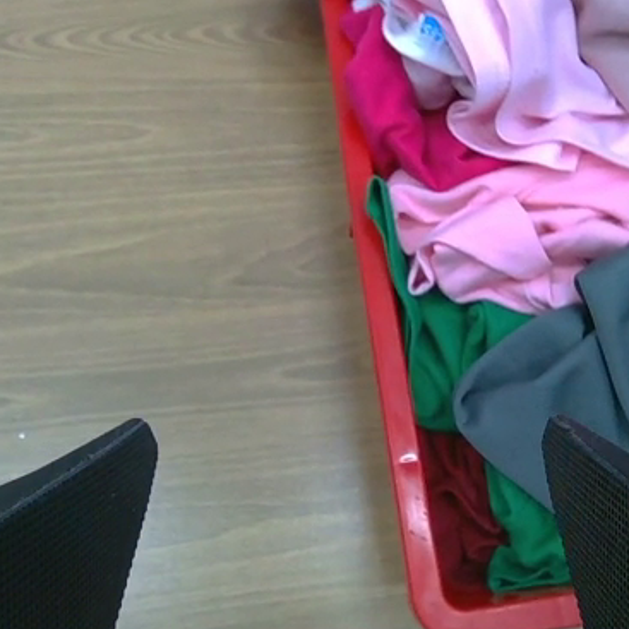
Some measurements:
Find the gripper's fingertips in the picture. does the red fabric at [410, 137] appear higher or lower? In the picture, the red fabric at [410, 137] appears higher than the gripper's fingertips.
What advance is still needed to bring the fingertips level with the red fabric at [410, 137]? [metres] The red fabric at [410, 137]: 0.203 metres.
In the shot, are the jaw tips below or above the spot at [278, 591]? The jaw tips appear above the spot at [278, 591] in the shot.
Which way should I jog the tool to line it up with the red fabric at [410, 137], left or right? Going by the photo, right.
